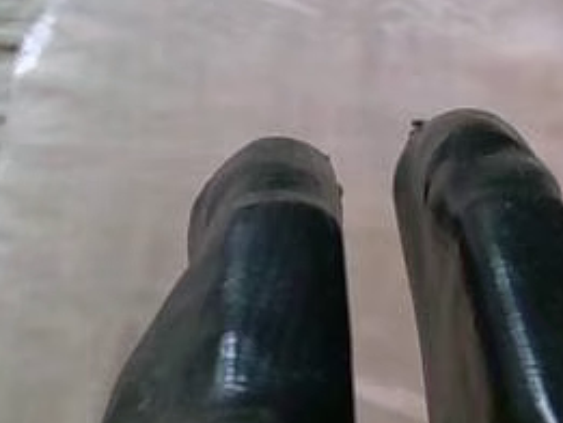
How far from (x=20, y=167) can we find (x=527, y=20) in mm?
164

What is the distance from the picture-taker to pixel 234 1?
30.0 cm

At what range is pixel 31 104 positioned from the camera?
0.30 meters

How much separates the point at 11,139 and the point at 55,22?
5.4cm

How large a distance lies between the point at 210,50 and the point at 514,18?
0.319 feet

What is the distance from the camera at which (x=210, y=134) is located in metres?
0.27

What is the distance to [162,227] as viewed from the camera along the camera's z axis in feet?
0.82

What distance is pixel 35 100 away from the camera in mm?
299

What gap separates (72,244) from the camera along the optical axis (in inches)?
10.12

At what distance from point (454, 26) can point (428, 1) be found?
14 millimetres

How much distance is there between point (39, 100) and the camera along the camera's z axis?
29.9 cm

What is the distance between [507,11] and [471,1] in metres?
0.01

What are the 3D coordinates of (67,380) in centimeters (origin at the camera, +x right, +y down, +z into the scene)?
(-5.5, 4.5, 23.2)

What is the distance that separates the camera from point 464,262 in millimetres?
74

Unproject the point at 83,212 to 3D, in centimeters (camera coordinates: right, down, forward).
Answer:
(-5.8, 0.1, 26.3)

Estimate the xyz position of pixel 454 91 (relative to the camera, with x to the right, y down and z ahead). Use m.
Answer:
(0.051, -0.035, 0.257)

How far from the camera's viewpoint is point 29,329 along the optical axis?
9.61 inches

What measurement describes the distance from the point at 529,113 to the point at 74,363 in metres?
0.14
